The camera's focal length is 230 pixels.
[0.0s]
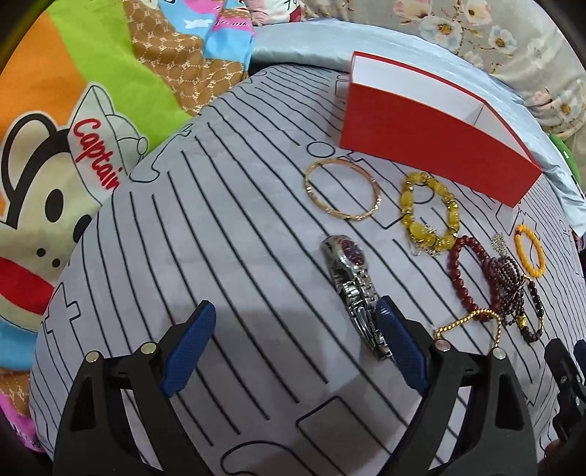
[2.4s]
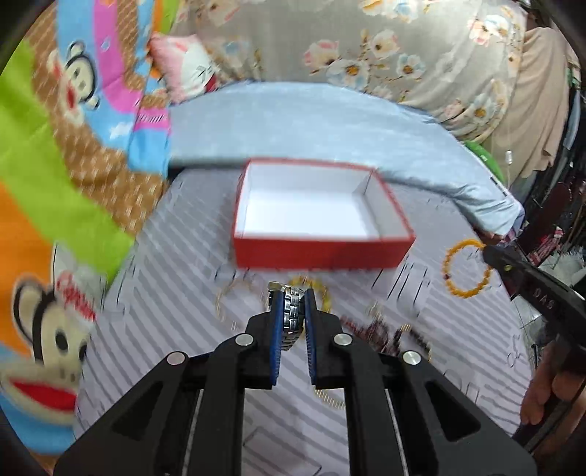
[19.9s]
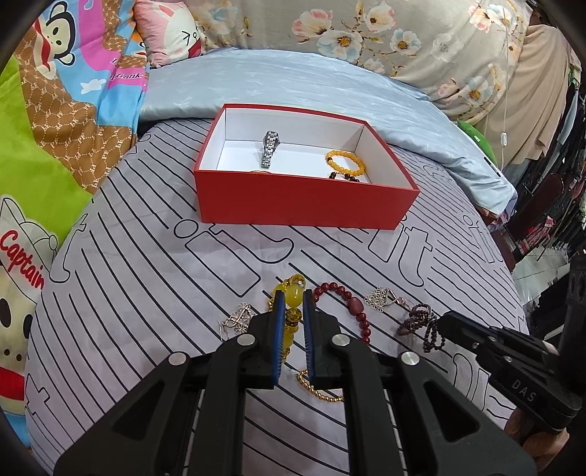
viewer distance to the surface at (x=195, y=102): 33.2 centimetres.
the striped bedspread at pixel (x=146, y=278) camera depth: 16.9 centimetres.
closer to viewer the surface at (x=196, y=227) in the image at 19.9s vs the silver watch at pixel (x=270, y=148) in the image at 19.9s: The surface at (x=196, y=227) in the image at 19.9s.
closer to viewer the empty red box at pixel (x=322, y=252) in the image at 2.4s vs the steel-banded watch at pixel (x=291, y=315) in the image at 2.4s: The steel-banded watch.
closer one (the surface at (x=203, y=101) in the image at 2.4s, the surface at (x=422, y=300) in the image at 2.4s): The surface at (x=422, y=300) in the image at 2.4s.
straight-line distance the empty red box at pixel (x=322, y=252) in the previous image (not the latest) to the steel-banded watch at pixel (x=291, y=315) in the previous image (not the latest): 16.0 centimetres.
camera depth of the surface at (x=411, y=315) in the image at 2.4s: 26.1 centimetres.
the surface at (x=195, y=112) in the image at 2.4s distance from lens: 60.3 centimetres.
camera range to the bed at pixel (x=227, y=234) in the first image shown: 14.2 centimetres.
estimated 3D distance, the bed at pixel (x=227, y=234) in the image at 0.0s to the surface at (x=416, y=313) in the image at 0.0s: 13.1 centimetres.
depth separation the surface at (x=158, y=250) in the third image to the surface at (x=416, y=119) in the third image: 39.2 centimetres.
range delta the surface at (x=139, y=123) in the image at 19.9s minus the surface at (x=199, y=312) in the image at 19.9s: 15.5 centimetres.
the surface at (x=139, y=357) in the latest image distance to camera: 12.8 centimetres.
